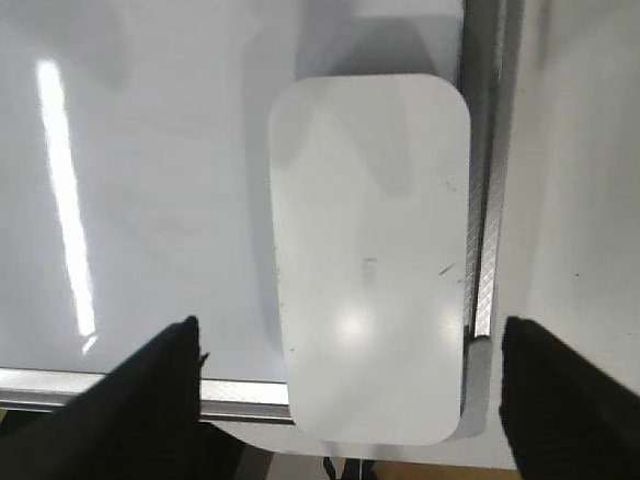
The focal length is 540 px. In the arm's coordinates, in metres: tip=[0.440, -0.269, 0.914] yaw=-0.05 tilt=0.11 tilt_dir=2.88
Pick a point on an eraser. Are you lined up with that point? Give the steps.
Eraser: at (370, 259)
Going straight down, the gripper lands at: (364, 252)
Gap right in the image ≈ 0.002 m
Gap up in the image ≈ -0.002 m
Image right, in the arm's axes = (cos(yaw), sin(yaw)) = (cos(-0.05), sin(-0.05)) = (0.999, -0.050)
Image up, in the arm's axes = (-sin(yaw), cos(yaw)) = (0.050, 0.999)
Move = gap right × image right + gap up × image up = 0.002 × (0.999, -0.050) + (-0.002) × (0.050, 0.999) = (0.002, -0.002) m
Target = tip + move = (0.440, -0.269) + (0.002, -0.002) = (0.442, -0.271) m
Length of the move = √(0.002² + (-0.002)²) = 0.003 m
Lined up (within 0.02 m)? 0.003 < 0.02, so yes
